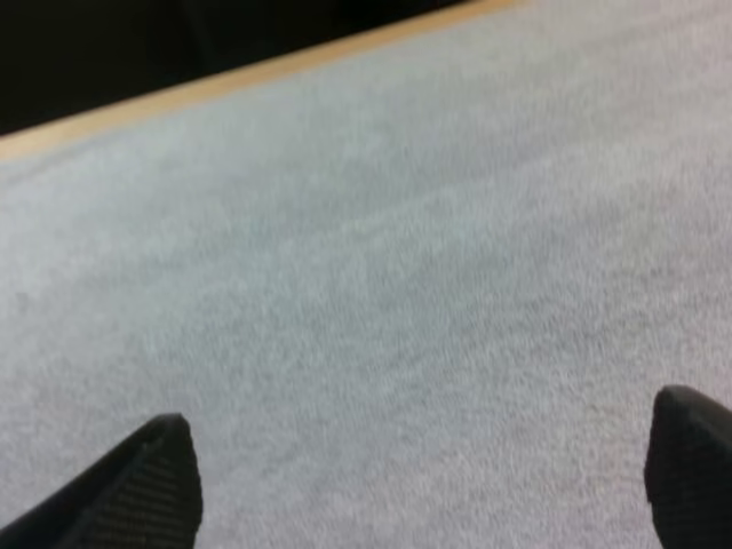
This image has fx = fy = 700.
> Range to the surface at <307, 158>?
around 49.8 cm
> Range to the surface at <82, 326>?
around 42.4 cm
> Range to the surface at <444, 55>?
around 56.3 cm
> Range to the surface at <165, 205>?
around 48.9 cm
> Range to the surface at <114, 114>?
around 58.1 cm
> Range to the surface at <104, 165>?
around 53.5 cm
